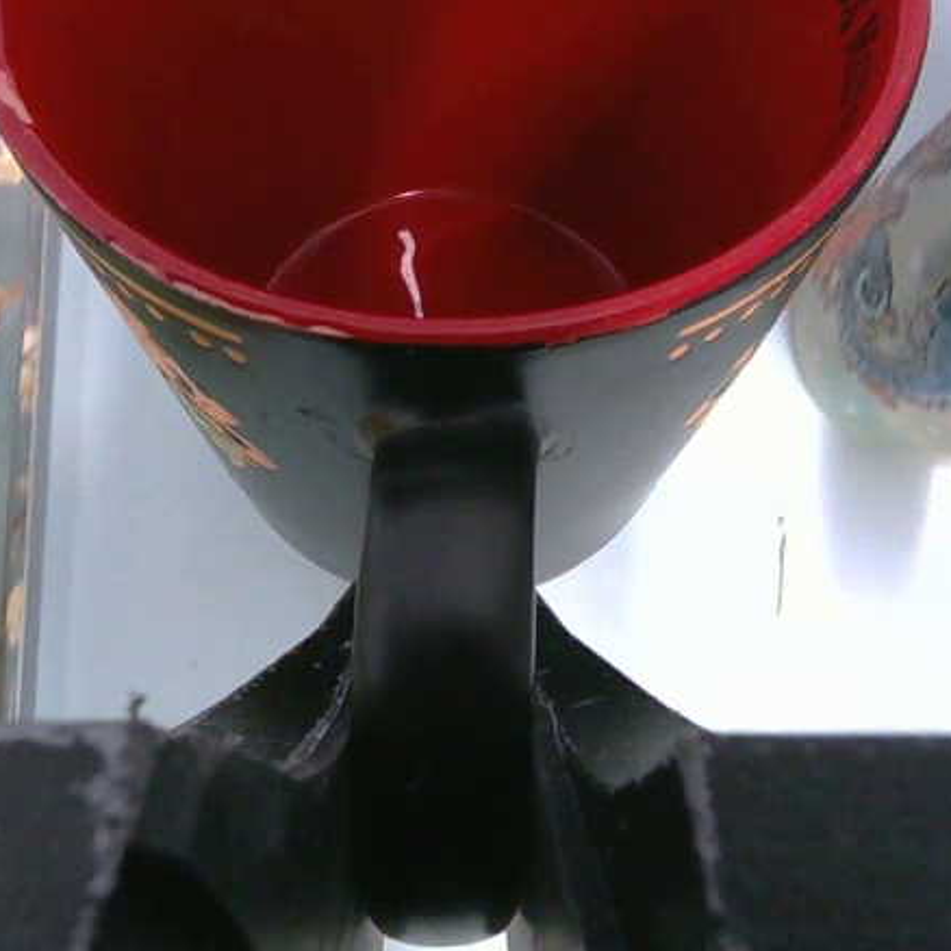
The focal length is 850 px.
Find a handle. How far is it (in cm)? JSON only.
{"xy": [444, 606], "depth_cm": 8.2}
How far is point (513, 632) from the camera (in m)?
0.081
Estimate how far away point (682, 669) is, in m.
0.211
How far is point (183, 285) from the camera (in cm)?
7.3
